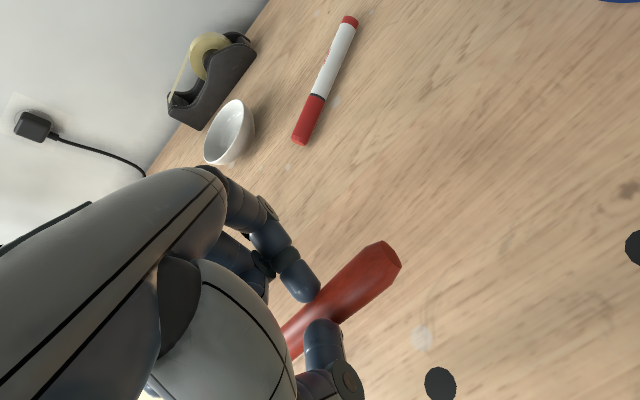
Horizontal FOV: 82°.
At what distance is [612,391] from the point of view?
155 millimetres

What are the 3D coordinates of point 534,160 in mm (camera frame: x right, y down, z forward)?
(121, -22, 209)

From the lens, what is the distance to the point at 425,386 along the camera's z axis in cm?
20.8

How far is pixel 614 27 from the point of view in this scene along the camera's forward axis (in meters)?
0.20

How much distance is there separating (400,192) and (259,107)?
0.868 feet

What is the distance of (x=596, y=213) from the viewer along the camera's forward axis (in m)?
0.18

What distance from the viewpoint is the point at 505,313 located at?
0.19m

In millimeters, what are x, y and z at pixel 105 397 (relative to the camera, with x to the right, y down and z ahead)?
(-33, 30, 56)

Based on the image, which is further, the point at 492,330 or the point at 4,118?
the point at 4,118

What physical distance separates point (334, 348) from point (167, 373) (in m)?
0.07

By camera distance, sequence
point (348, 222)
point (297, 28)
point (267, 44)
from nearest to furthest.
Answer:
point (348, 222) → point (297, 28) → point (267, 44)

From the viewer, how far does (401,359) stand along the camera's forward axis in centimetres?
22.3

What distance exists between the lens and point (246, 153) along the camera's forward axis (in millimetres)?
449

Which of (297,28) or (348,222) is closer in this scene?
(348,222)

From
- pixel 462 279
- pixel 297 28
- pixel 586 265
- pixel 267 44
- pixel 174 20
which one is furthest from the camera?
pixel 174 20

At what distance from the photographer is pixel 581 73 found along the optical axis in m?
0.21

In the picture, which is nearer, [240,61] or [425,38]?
[425,38]

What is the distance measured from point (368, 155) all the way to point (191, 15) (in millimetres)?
415

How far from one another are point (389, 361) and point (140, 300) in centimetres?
19.5

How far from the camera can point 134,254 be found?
7.3 cm

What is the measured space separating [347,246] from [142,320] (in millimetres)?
225

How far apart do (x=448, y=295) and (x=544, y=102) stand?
4.96 inches

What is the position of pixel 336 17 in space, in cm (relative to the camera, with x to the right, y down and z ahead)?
(1.8, -20.3, 41.3)
